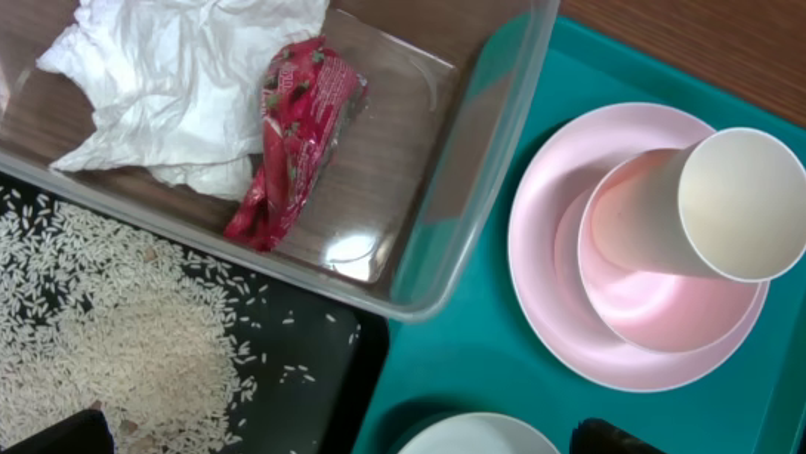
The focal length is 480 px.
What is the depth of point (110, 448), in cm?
9.7
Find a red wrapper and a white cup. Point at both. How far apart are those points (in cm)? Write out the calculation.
Red wrapper: pixel (299, 141), depth ≈ 24.8 cm
White cup: pixel (719, 207), depth ≈ 26.1 cm
Difference in the image plane ≈ 23.2 cm
Depth difference = 26.1 - 24.8 = 1.3 cm
Distance = √(difference in the image plane² + depth difference²) = √(23.2² + 1.3²) = 23.2 cm
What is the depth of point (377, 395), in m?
0.305
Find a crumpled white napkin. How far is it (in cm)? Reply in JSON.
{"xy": [187, 82], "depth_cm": 26.1}
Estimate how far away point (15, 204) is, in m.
0.281
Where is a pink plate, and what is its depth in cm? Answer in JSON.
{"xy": [564, 326], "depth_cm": 31.2}
